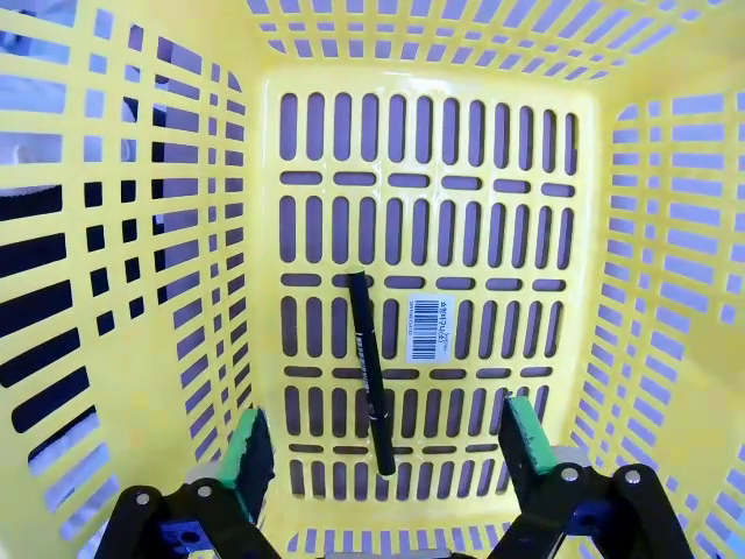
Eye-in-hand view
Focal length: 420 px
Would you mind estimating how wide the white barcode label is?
Just about 0.025 m.
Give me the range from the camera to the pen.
About 0.221 m from the camera.
